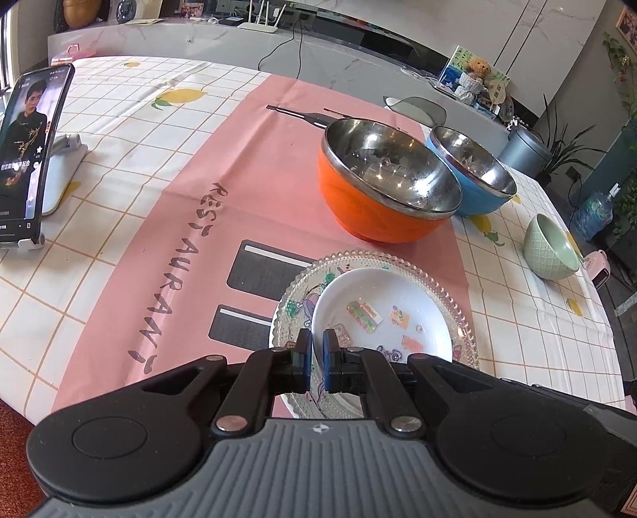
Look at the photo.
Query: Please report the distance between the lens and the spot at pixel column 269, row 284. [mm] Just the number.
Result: 197
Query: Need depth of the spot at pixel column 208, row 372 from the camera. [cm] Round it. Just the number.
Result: 8
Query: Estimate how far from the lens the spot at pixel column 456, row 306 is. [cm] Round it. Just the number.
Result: 20
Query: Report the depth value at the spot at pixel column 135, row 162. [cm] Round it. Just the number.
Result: 23
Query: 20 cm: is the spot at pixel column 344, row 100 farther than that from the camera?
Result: Yes.
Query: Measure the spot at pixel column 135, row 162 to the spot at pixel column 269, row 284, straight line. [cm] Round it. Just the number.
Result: 18
